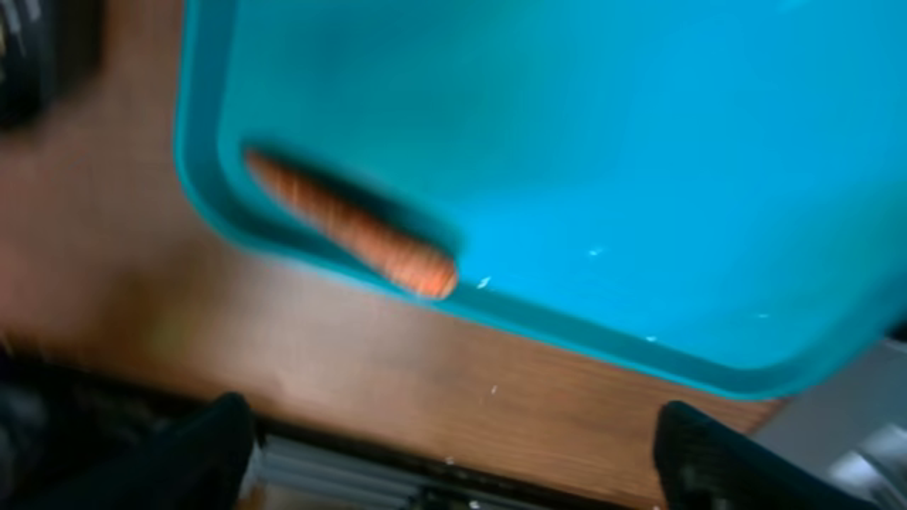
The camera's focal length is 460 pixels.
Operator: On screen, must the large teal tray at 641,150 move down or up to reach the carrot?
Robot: down
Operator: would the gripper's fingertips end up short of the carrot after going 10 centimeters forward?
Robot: Yes.
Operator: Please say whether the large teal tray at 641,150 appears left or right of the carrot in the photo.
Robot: right
